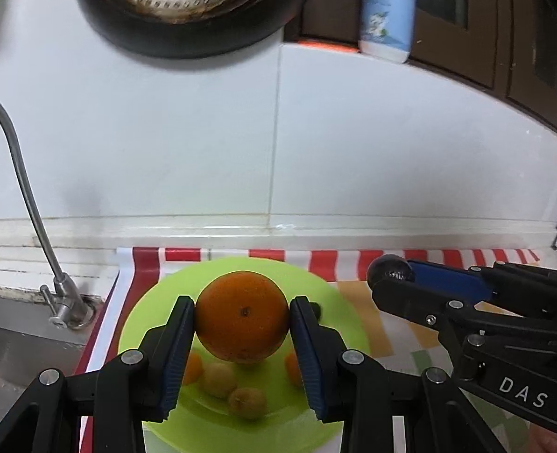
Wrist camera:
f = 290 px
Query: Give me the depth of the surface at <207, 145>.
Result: approx. 270 mm
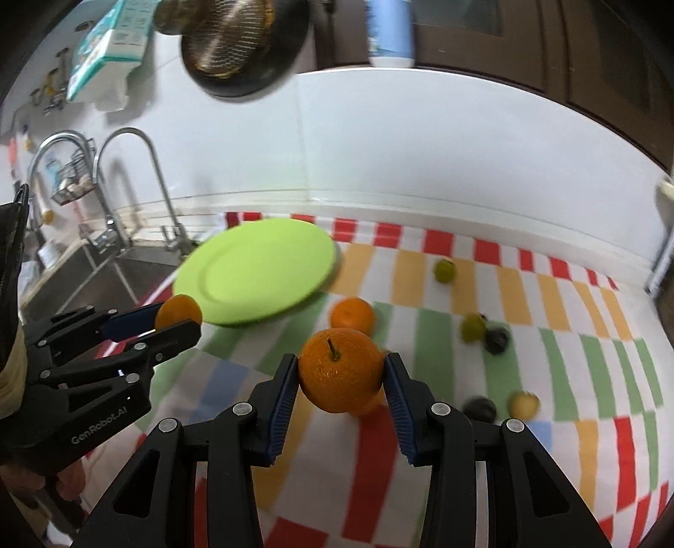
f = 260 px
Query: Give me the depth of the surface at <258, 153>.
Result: approx. 356 mm
